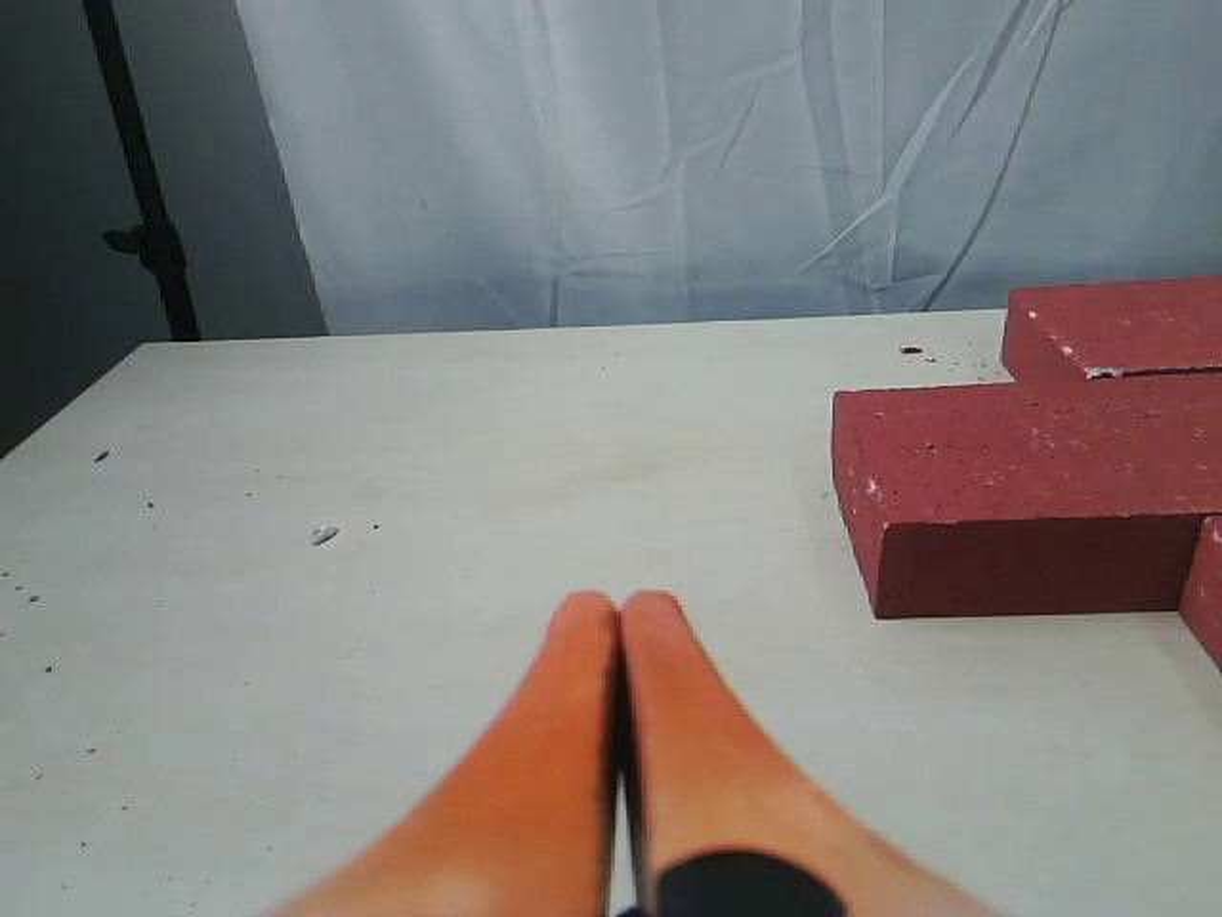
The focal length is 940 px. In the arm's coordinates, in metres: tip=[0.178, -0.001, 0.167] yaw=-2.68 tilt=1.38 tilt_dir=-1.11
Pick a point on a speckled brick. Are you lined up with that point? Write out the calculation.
Speckled brick: pixel (1203, 593)
Where the gripper would land if it went straight down: below the picture
Offset right in the picture ≈ 0.231 m
Offset up in the picture ≈ 0.199 m
Picture right, in the arm's axes = (cos(yaw), sin(yaw)) = (cos(-2.68), sin(-2.68)) = (-0.895, -0.445)
Picture up, in the arm's axes = (-sin(yaw), cos(yaw)) = (0.445, -0.895)
Move = offset right · picture right + offset up · picture up = 0.231 · (-0.895, -0.445) + 0.199 · (0.445, -0.895) = (-0.118, -0.281) m
New position = tip + move = (0.178, -0.001) + (-0.118, -0.281) = (0.060, -0.282) m
Distance to move = √((-0.118)² + (-0.281)²) = 0.305 m
Lined up (within 0.02 m)? 0.305 ≥ 0.02, so no
